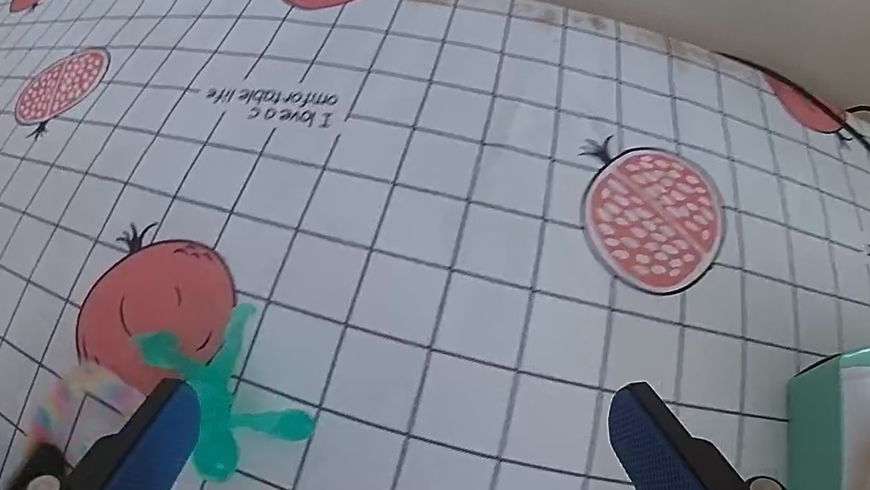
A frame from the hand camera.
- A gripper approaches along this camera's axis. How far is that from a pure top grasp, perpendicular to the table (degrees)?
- About 28 degrees.
